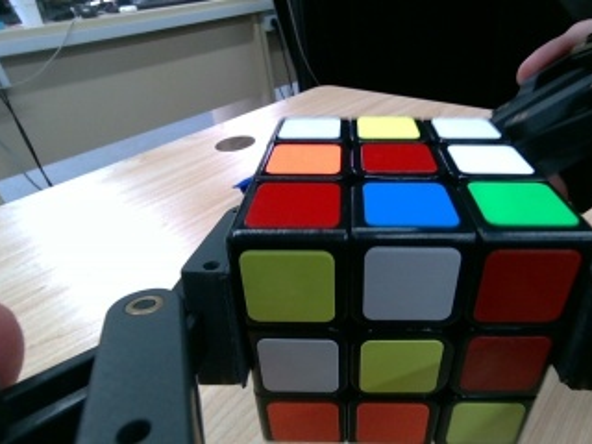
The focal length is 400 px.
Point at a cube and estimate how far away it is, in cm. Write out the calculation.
Pixel: (398, 269)
Edges: (232, 279), (585, 279)
Size in the image = 585 − 232 = 353 px
Real size ≈ 6.1 cm
Distance from the camera = focal length × real size / size in the image = 400 × 6.1 / 353 = 6.9 cm
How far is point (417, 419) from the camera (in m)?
0.085
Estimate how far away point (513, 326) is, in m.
0.074
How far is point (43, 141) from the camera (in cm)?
130.8
